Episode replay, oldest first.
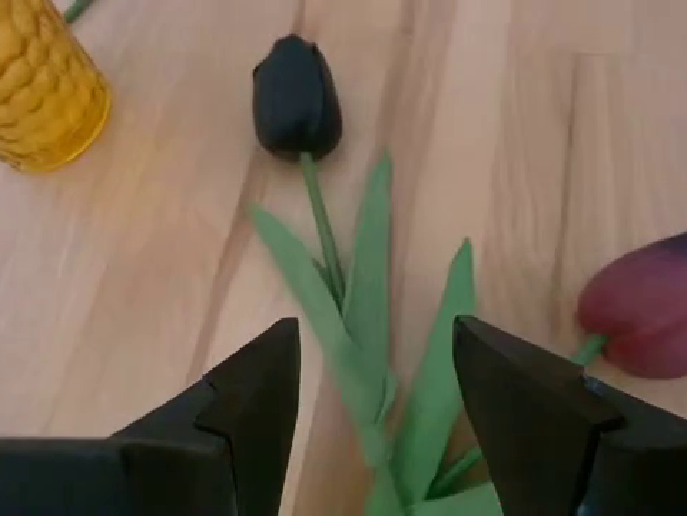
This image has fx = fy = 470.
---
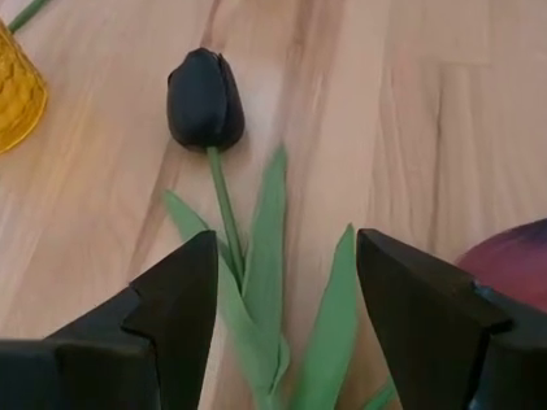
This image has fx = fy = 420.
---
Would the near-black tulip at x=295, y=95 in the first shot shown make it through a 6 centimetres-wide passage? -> yes
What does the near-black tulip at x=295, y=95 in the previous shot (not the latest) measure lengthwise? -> approximately 4.6 centimetres
